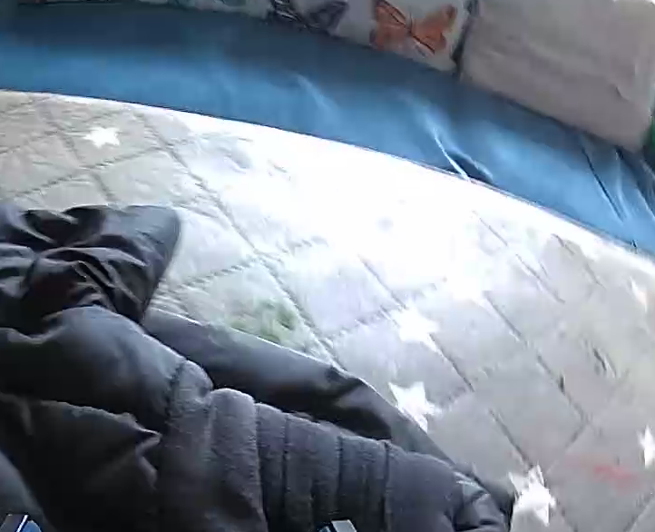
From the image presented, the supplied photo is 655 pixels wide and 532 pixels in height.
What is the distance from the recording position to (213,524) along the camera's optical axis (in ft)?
0.384

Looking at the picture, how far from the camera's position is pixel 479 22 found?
1.164m

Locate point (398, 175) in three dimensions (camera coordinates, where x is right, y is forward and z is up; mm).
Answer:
(46, 350, 57)

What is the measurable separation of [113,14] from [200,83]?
0.380m

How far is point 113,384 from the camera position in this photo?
0.134m

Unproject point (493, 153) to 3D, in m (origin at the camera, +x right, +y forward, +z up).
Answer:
(0.317, 1.003, 0.213)

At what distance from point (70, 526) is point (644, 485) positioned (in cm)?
24.3

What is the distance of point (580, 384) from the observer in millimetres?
260

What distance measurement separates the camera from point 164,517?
0.117 metres

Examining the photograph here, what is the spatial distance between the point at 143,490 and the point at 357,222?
205 millimetres

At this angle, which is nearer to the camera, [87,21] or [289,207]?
[289,207]

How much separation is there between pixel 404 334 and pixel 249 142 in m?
0.160

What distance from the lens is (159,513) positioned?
0.118m

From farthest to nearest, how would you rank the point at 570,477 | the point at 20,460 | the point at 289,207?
1. the point at 289,207
2. the point at 570,477
3. the point at 20,460

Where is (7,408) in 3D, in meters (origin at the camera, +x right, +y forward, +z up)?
(-0.085, 0.129, -0.037)

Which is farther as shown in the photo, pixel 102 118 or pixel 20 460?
pixel 102 118

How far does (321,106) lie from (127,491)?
87.5 centimetres

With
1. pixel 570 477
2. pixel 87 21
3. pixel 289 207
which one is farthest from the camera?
pixel 87 21

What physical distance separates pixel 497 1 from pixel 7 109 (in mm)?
1130

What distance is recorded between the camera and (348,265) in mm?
272

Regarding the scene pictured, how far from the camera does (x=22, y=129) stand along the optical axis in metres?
0.308

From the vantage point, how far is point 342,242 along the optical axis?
284 mm

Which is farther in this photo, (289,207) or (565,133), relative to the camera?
(565,133)
